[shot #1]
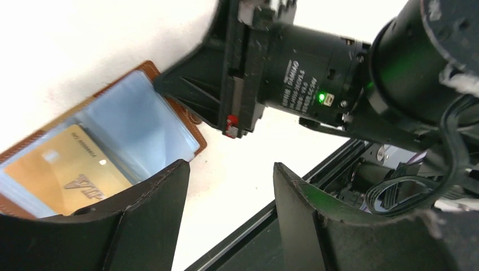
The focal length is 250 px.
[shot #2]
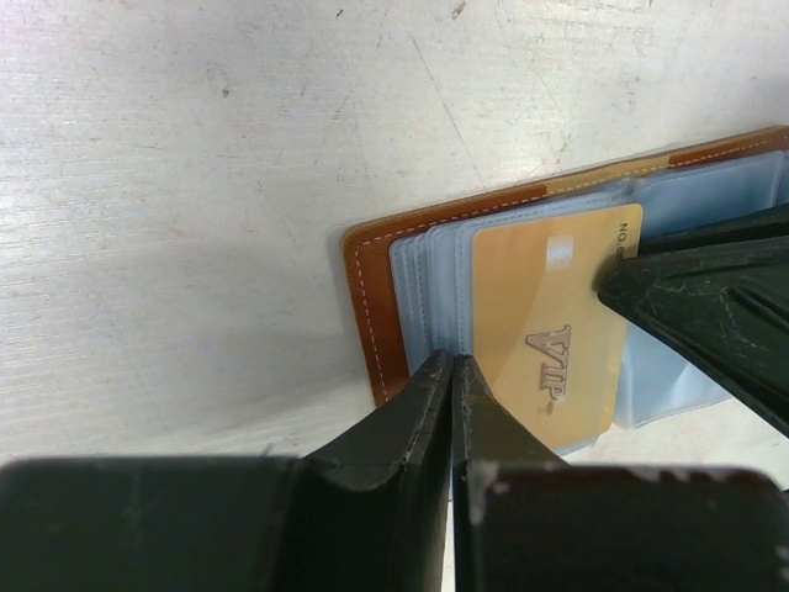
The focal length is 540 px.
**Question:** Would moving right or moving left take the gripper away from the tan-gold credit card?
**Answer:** left

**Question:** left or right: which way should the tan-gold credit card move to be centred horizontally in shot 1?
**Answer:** right

